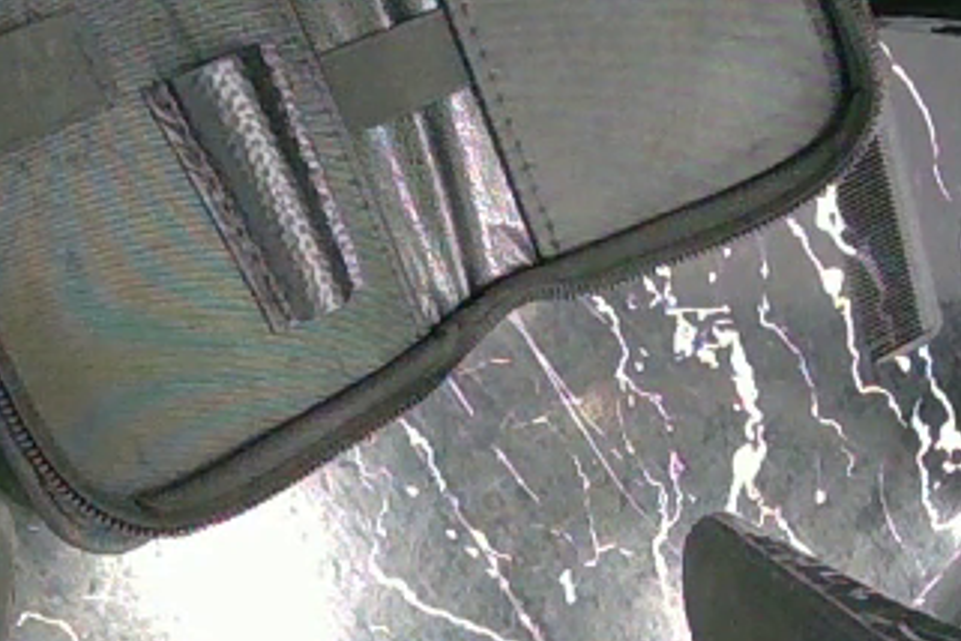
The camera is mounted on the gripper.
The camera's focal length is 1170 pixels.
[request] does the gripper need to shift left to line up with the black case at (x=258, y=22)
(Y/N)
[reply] Y
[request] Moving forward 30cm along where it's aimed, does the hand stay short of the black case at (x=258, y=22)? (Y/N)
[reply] N
